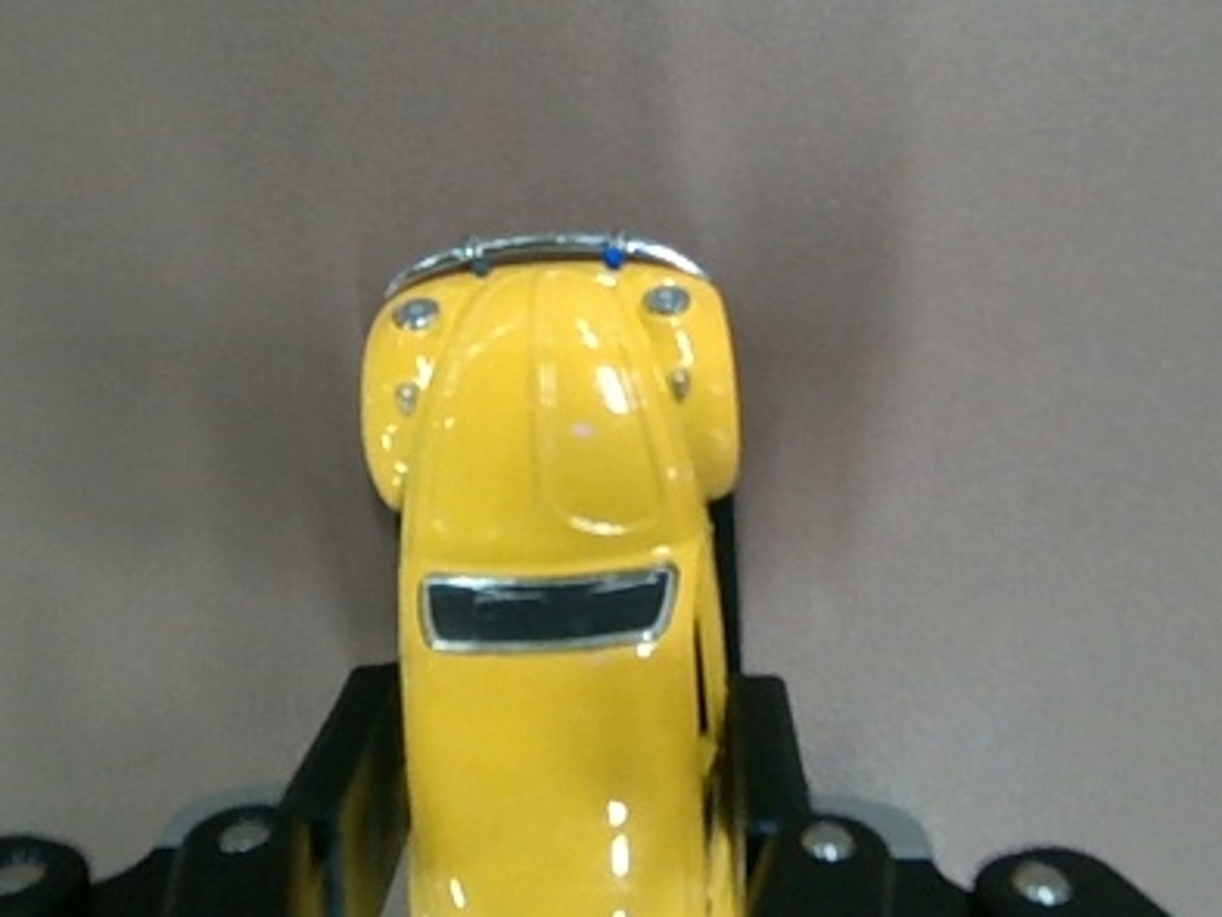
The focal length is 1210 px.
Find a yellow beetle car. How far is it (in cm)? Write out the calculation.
Position in the image: (545, 374)
Edge pixels: (398, 641), (721, 639)
Size in pixels = √((721 - 398)² + (641 - 639)²) = 323 px
Physical size ≈ 3.7 cm
Distance from the camera = focal length · physical size / size in pixels = 1210 · 3.7 / 323 = 13.9 cm
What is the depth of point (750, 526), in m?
0.17
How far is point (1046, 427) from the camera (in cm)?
16.4
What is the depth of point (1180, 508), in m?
0.17
